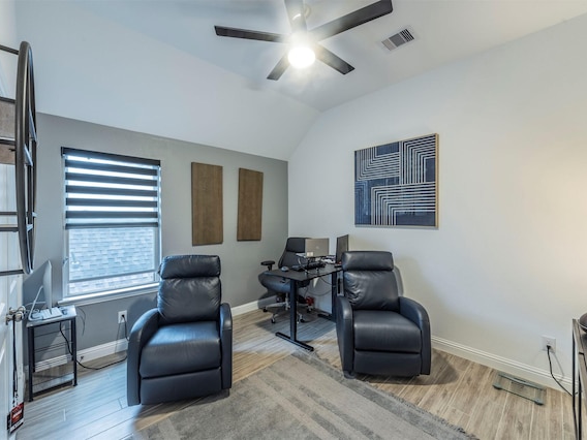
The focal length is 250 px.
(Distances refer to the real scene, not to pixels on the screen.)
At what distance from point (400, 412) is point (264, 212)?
3.06 meters

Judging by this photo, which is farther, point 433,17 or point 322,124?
point 322,124

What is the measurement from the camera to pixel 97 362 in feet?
8.37

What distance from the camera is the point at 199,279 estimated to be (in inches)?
103

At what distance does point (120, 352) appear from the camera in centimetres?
274

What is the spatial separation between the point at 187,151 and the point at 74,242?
1.59 metres

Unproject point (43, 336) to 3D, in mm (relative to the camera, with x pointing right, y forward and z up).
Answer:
(-2316, 2323, -1079)

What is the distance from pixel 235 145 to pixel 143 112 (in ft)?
4.06

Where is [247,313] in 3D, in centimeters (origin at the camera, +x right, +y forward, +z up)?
(-70, 385, -142)

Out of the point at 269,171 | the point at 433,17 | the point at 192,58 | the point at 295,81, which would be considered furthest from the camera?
the point at 269,171

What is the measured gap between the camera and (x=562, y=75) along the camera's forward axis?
2161 millimetres

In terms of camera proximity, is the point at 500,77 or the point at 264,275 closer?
the point at 500,77

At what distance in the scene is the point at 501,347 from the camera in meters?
2.45

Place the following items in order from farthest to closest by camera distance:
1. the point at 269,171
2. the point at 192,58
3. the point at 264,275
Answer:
the point at 269,171 > the point at 264,275 > the point at 192,58

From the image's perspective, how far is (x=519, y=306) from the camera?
2.37 meters

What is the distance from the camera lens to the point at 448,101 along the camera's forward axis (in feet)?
9.03

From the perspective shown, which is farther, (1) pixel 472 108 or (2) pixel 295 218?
(2) pixel 295 218

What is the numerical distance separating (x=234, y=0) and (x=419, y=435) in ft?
11.0

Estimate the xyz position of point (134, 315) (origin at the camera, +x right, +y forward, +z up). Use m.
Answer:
(-1.81, 2.88, -1.09)

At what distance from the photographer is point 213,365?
200 cm

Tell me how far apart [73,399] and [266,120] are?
3575 millimetres

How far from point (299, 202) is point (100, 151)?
2753 millimetres

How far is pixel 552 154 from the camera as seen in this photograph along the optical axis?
2.22 meters
